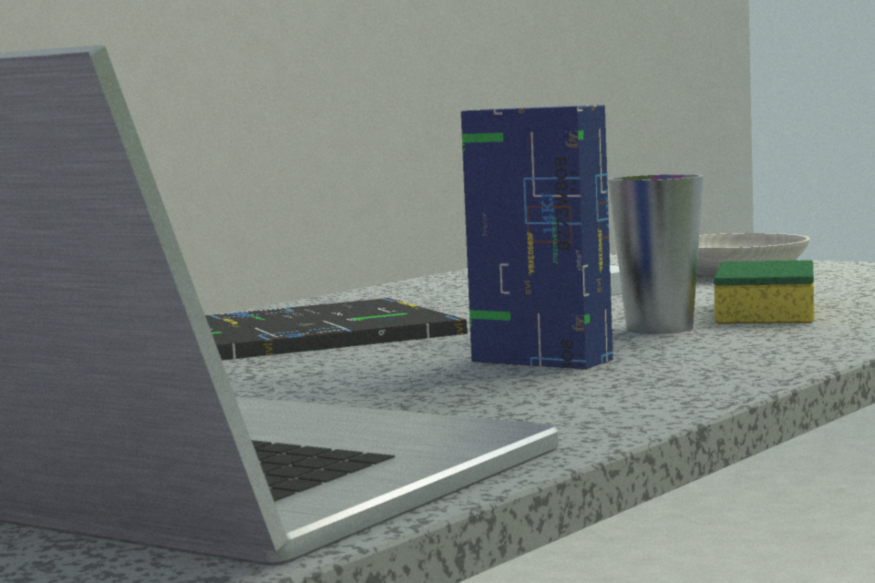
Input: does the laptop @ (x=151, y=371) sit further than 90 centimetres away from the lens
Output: nope
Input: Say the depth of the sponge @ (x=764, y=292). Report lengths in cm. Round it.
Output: 120
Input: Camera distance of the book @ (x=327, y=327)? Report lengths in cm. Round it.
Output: 121
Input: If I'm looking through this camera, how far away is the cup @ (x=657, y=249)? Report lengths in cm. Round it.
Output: 116
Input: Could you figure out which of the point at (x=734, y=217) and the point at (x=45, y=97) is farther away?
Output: point at (x=734, y=217)
